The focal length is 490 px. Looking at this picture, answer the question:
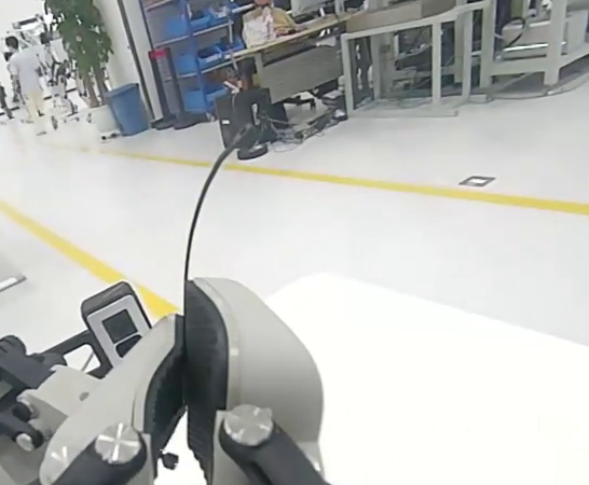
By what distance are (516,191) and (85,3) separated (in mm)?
4476

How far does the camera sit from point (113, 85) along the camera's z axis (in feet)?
17.44

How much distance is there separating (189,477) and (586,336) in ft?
4.87

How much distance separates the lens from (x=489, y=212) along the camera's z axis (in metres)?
2.40

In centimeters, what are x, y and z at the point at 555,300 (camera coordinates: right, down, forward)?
(79.6, 20.8, 176.7)

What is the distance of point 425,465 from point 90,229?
310.0cm

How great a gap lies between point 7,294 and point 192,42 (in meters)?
3.25

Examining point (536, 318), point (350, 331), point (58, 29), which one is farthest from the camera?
point (58, 29)

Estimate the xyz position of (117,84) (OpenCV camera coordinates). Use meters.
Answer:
(-1.989, -1.723, 5.269)

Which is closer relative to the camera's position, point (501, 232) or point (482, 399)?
point (482, 399)

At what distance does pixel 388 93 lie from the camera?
14.463ft

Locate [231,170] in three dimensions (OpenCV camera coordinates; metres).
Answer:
(-0.501, -0.502, 3.627)

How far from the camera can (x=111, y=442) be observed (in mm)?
75

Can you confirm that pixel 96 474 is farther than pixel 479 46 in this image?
No

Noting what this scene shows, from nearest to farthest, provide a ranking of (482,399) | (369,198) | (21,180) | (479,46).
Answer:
(482,399) → (369,198) → (479,46) → (21,180)

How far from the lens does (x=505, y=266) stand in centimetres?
198.9

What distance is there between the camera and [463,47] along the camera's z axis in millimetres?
3948

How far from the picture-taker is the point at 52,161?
5.02 m

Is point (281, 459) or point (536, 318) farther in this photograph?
point (536, 318)

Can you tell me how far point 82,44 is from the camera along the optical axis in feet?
16.40

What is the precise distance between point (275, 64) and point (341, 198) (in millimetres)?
1799

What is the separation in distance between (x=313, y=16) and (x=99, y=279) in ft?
9.72

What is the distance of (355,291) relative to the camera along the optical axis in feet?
2.27
